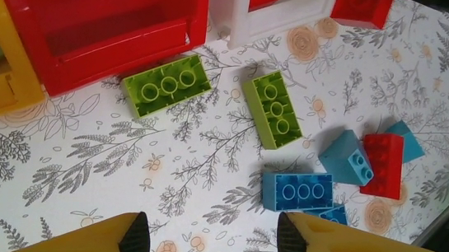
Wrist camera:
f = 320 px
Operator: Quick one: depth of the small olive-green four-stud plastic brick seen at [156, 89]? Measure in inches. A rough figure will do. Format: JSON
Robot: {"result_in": 9}
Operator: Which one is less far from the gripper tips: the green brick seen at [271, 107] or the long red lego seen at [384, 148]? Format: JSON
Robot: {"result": "green brick"}
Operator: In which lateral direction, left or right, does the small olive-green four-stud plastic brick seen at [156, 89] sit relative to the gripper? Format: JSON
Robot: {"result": "left"}
